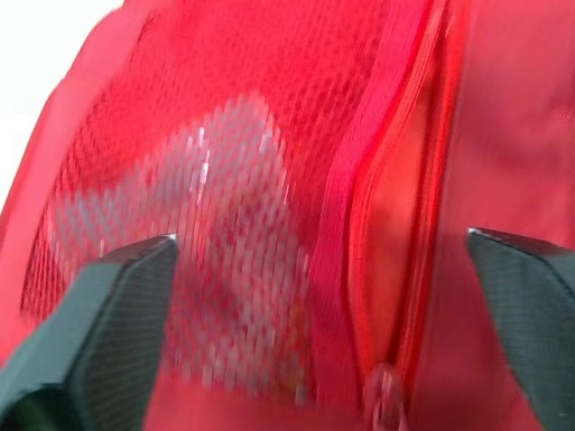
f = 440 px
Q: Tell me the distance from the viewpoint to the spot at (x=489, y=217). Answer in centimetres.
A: 10.8 cm.
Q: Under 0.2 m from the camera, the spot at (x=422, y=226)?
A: Yes.
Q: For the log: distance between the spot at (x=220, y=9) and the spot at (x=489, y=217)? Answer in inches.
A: 4.4 in.
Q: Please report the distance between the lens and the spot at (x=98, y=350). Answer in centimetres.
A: 6.2 cm.
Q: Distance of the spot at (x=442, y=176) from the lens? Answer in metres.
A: 0.111 m.
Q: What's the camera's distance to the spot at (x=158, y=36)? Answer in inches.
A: 6.1 in.
